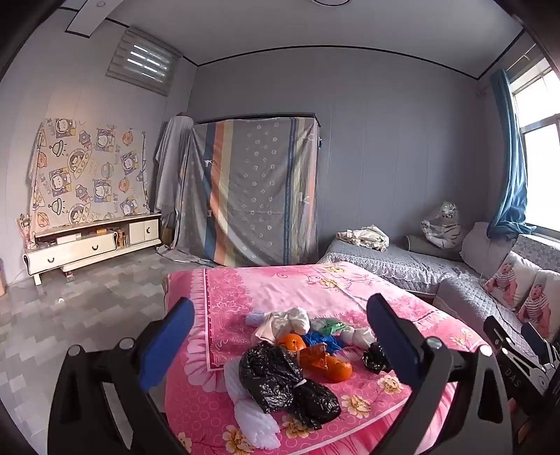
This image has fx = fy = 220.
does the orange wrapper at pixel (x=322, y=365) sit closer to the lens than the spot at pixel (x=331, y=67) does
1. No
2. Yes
2
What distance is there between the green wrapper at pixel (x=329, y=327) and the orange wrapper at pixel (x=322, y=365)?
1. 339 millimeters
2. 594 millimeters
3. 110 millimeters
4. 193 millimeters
3
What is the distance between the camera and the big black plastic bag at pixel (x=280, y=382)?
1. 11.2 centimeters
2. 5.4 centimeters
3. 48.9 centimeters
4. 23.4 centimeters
4
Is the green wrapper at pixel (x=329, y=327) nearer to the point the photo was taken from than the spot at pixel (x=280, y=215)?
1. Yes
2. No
1
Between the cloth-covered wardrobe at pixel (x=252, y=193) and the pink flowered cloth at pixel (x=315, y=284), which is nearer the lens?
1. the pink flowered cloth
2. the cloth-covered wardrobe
1
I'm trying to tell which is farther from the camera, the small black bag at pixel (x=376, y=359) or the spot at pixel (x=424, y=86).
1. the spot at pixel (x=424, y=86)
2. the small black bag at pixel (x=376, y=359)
1
